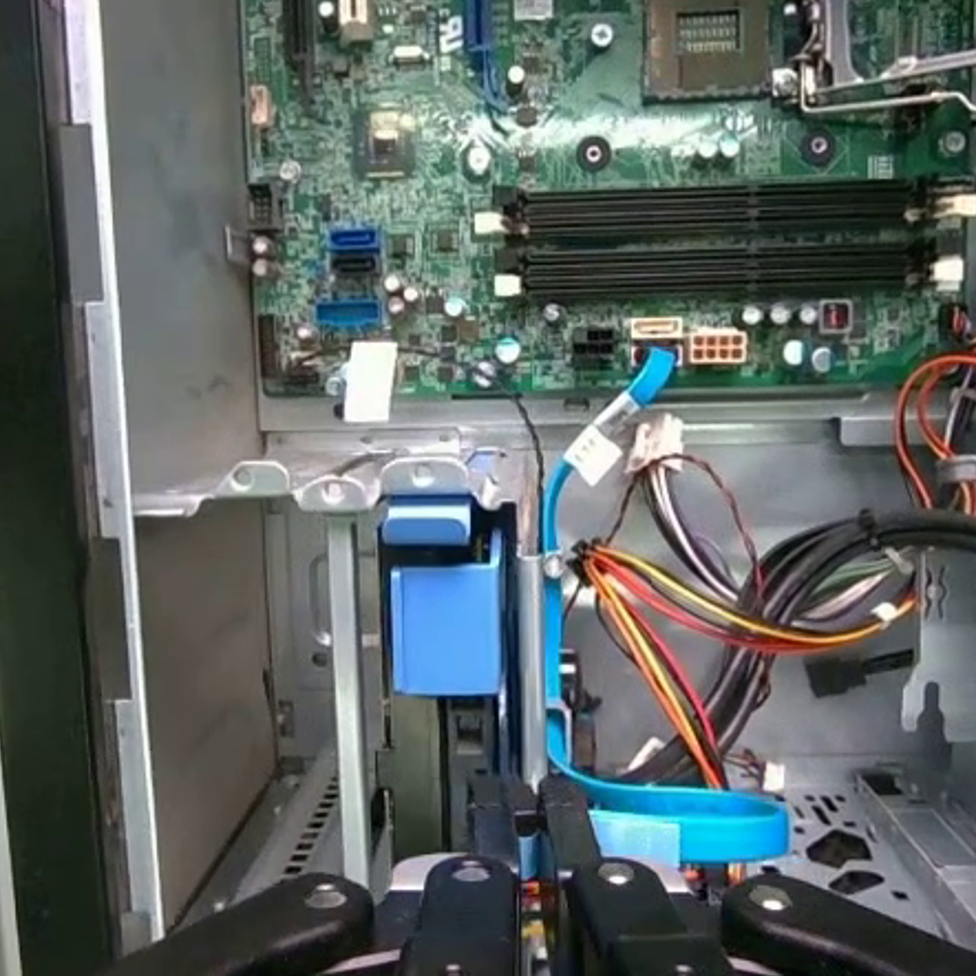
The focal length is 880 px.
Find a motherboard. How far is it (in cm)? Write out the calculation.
Location: (542, 162)
Opposite edges: (248, 165), (970, 165)
Size in the image = 970 - 248 = 722 px
True size: about 24.5 cm
Depth = focal length * true size / size in the image = 880 * 24.5 / 722 = 29.9 cm
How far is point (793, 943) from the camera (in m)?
0.099
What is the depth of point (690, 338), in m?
0.291
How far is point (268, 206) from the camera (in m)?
0.300
